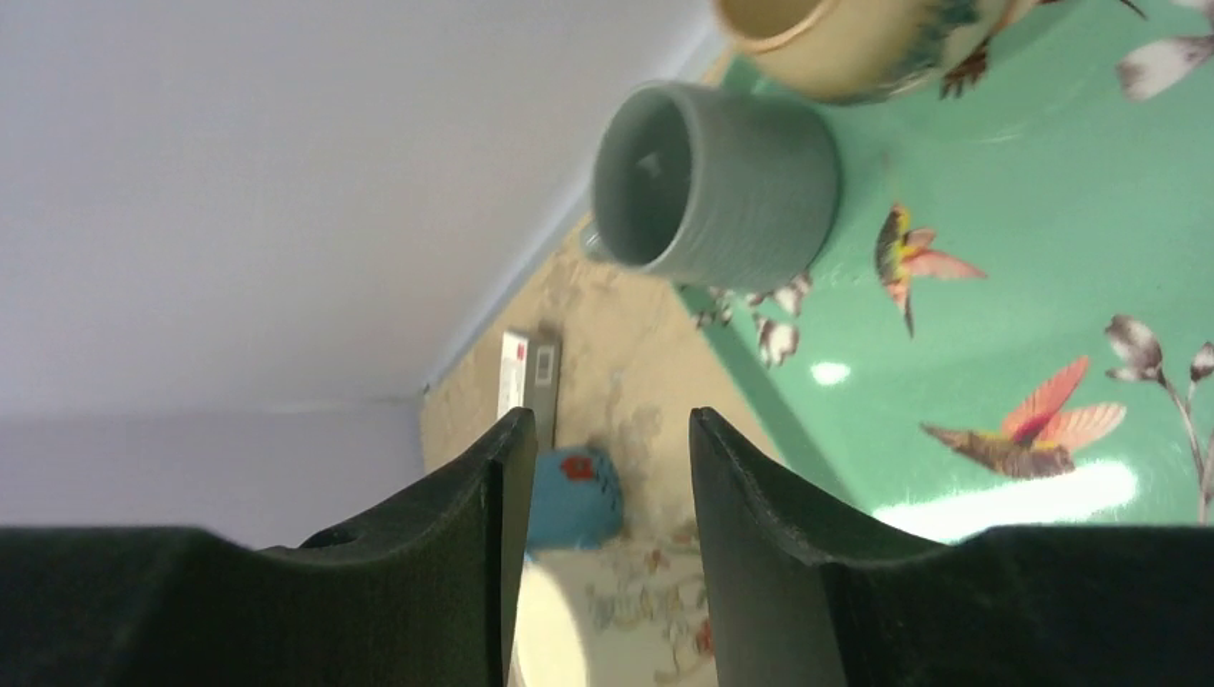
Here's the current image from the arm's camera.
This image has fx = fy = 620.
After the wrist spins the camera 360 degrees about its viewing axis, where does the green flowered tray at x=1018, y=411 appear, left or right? Right
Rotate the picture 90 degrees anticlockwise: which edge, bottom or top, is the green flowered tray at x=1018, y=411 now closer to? Top
